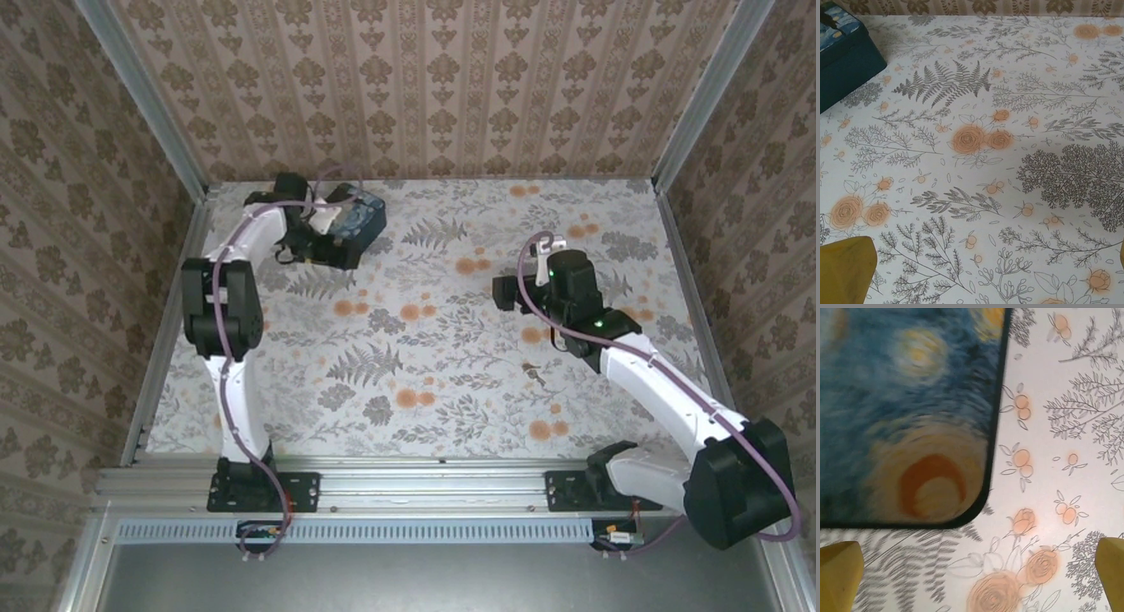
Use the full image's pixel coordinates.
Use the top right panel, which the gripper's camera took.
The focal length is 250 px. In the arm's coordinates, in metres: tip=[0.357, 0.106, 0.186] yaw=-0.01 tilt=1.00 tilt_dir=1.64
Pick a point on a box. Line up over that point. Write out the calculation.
Box: at (829, 60)
Going straight down, the gripper lands at: (1021, 280)
Error right in the image ~ -0.251 m
Error up in the image ~ 0.284 m
Image right, in the arm's axes = (cos(yaw), sin(yaw)) = (cos(-0.01), sin(-0.01)) = (1.000, -0.010)
Image up, in the arm's axes = (-sin(yaw), cos(yaw)) = (0.010, 1.000)
Move = error right * image right + error up * image up = -0.251 * (1.000, -0.010) + 0.284 * (0.010, 1.000) = (-0.248, 0.287) m
Target = tip + move = (0.357, 0.106) + (-0.248, 0.287) = (0.109, 0.393) m
Length of the move = sqrt((-0.248)**2 + 0.287**2) = 0.379 m
Lined up to begin with (within 0.02 m)? 0.379 >= 0.02, so no
